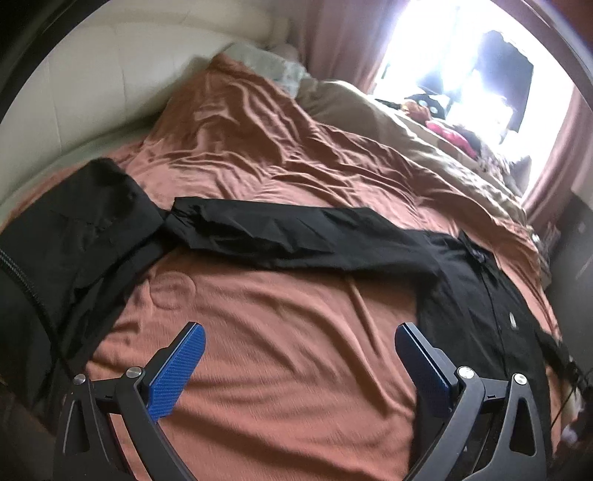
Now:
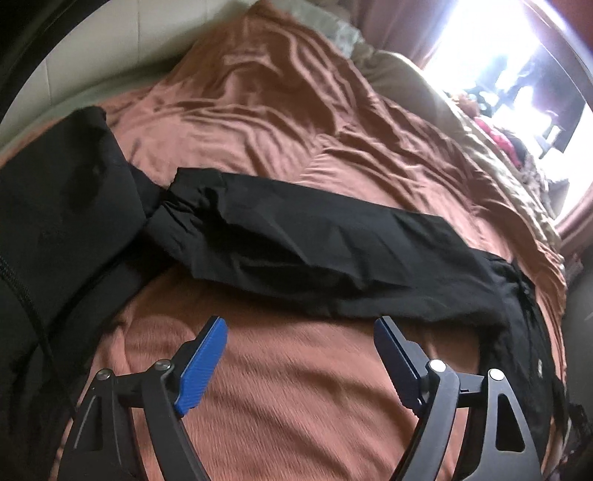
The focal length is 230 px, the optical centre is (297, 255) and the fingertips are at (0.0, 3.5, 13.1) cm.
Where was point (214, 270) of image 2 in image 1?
[201, 243]
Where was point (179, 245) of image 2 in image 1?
[183, 232]
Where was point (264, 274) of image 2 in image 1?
[229, 244]
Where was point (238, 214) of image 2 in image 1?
[212, 216]
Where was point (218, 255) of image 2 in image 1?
[203, 237]
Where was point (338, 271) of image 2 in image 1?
[274, 241]
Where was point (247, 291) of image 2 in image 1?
[220, 252]
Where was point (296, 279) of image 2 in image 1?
[247, 246]
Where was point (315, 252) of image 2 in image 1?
[257, 232]
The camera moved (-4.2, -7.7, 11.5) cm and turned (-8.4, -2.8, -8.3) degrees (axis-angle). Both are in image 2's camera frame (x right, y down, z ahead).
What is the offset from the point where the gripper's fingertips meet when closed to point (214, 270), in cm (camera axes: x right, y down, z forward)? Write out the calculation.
In image 1: (201, 243)
Lens distortion: small
Corrected for the turn = (201, 243) rotated by (8.4, 2.8, 8.3) degrees = (217, 196)
Disparity in y = 196 - 270 = -74 px
Pixels from centre = 196 - 255 = -59 px
Depth = (focal length * move down - pixels from centre * move ahead) / disparity = (230 * (-7.7) - (-59) * 11.5) / (-74) = (-1771 - (-678.5)) / (-74) = -1092.5 / (-74) = 14.8 cm
Right of the camera ~ -5.5 cm
Down from the camera ~ 1.0 cm
From the fingertips = (right, down, depth) - fingertips = (-5.5, 1.0, 14.8) - (0.0, 3.5, 13.1) = (-5.5, -2.5, 1.7) cm
Between the fingers? no
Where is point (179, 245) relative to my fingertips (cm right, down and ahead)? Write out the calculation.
In image 1: (183, 232)
Lens distortion: small
Corrected for the turn = (183, 232) rotated by (8.4, 2.8, 8.3) degrees = (200, 182)
Disparity in y = 182 - 245 = -63 px
Pixels from centre = 182 - 255 = -73 px
Depth = (focal length * move down - pixels from centre * move ahead) / disparity = (230 * (-7.7) - (-73) * 11.5) / (-63) = (-1771 - (-839.5)) / (-63) = -931.5 / (-63) = 14.8 cm
Right of the camera ~ -8.3 cm
Down from the camera ~ -0.7 cm
From the fingertips = (right, down, depth) - fingertips = (-8.3, -0.7, 14.8) - (0.0, 3.5, 13.1) = (-8.3, -4.2, 1.7) cm
Between the fingers? no
